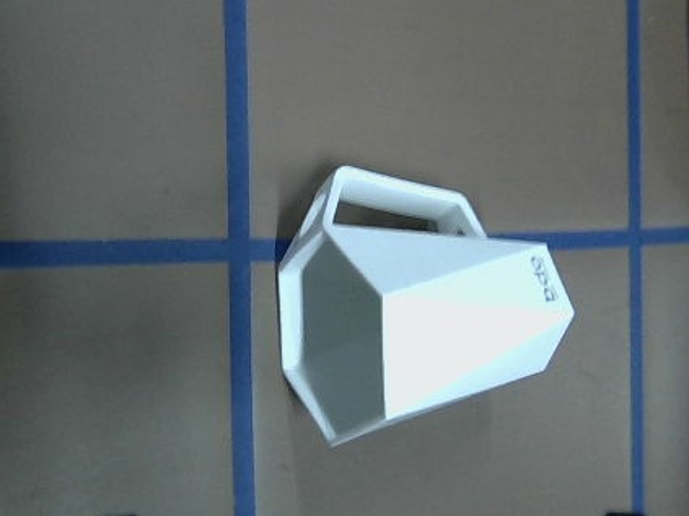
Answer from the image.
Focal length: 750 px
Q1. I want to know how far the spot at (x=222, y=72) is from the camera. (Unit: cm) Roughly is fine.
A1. 31 cm.

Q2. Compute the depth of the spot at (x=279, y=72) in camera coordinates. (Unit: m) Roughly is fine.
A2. 0.32 m.

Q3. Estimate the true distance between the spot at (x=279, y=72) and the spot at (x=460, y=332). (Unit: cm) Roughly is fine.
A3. 14 cm.

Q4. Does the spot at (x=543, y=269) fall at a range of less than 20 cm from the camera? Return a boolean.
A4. False

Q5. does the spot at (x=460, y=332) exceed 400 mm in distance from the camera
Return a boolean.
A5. False

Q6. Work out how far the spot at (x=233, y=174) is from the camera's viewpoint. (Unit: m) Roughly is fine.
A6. 0.31 m.

